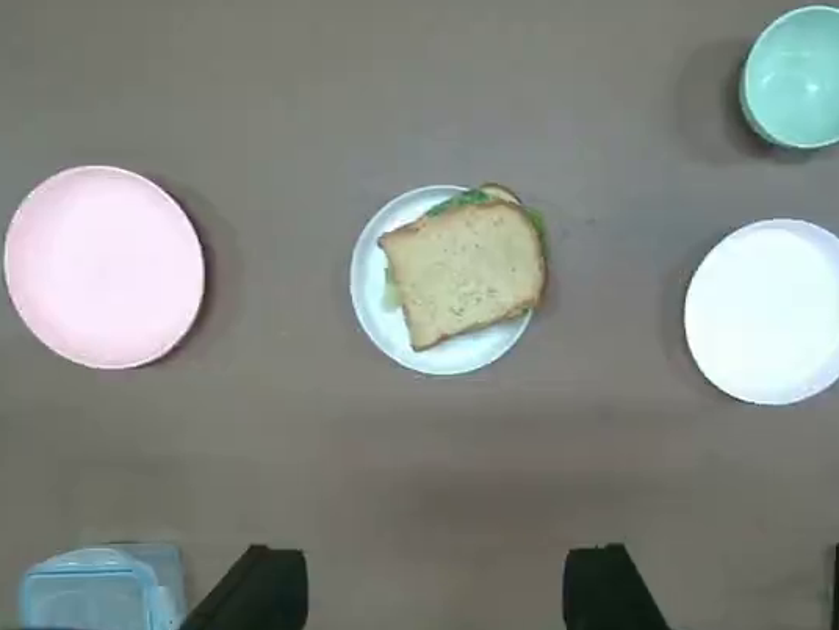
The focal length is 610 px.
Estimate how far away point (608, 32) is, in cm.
58.4
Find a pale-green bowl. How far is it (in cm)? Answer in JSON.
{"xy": [811, 76], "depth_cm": 57.2}
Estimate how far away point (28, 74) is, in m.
0.598
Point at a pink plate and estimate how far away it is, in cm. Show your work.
Position in the image: (104, 267)
Edge pixels: (104, 166), (104, 369)
Size in pixels = 369 − 166 = 203 px
Actual size ≈ 19.9 cm
Depth = focal length × actual size / size in pixels = 610 × 19.9 / 203 = 59.8 cm
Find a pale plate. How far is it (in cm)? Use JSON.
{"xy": [778, 311], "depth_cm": 61.2}
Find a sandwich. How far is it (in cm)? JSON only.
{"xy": [460, 273], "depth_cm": 54.1}
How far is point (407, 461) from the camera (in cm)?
64.2
